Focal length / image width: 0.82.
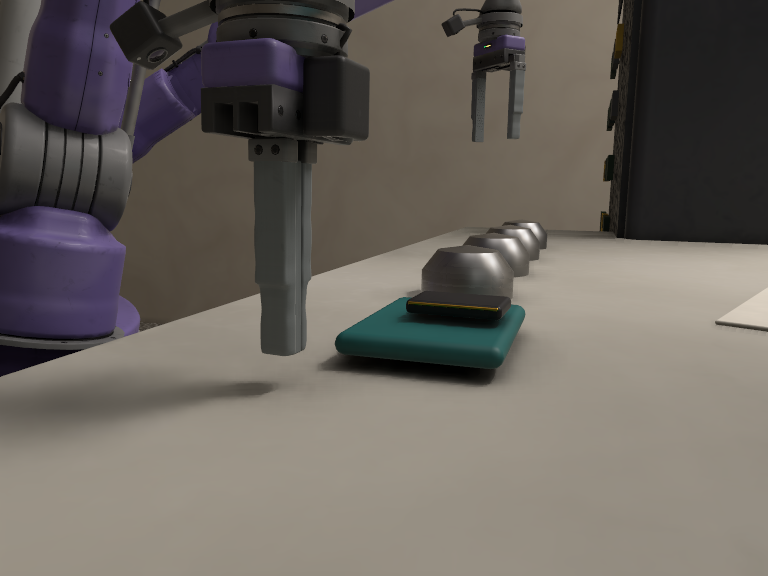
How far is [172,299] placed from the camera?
3945 millimetres

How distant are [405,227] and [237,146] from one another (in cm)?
110.2

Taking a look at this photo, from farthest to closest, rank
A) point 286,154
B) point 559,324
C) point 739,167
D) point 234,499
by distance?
point 739,167 > point 559,324 > point 286,154 > point 234,499

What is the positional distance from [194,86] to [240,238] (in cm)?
282.7

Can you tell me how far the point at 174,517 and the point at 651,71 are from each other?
134.0cm

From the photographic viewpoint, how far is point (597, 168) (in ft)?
10.12

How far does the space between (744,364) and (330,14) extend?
12.61 inches

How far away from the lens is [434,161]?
3321 mm

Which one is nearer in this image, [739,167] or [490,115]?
[739,167]

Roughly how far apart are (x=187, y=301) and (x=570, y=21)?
2.65 metres

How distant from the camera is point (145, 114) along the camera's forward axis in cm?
91.7

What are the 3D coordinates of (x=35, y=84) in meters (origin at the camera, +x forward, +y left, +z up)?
(0.590, 0.324, 0.189)

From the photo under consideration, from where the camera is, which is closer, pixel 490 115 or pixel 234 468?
pixel 234 468

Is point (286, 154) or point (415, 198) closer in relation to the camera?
point (286, 154)

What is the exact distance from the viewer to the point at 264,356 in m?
0.40

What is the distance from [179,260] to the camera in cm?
388.7

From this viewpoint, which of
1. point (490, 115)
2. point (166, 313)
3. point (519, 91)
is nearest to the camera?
point (519, 91)

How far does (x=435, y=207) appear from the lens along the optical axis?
335.6cm

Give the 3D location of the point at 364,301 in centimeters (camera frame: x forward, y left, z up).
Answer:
(58.8, 1.8, -1.3)

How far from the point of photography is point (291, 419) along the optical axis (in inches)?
11.47

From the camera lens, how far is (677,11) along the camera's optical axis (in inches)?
49.31

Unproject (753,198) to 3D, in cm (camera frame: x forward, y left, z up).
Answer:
(126.1, -73.5, 17.8)

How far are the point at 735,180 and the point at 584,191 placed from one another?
6.212 ft
